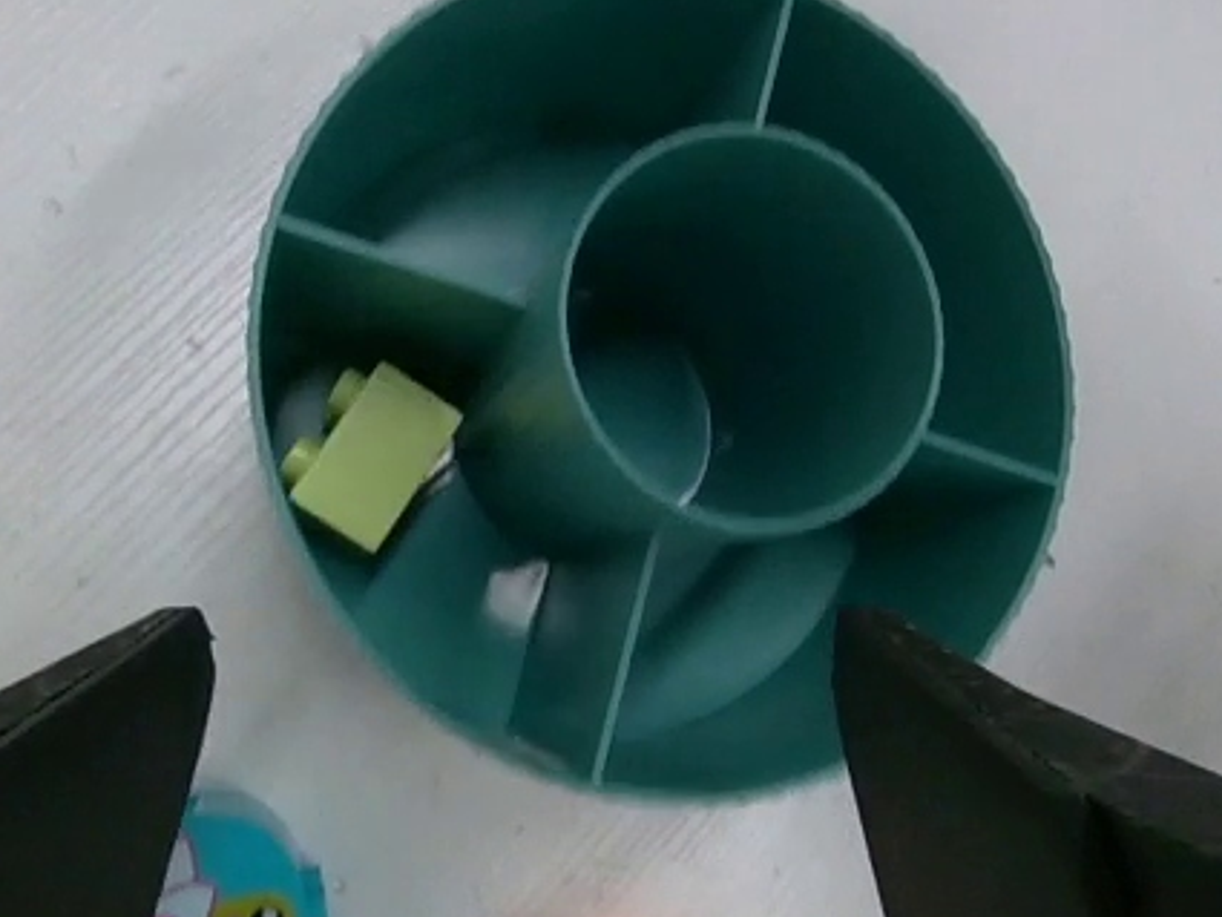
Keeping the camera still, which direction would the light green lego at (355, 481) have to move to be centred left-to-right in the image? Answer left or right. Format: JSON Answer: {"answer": "right"}
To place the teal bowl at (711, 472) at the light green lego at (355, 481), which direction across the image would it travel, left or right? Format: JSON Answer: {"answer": "left"}
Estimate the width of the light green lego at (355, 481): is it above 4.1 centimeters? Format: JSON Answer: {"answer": false}
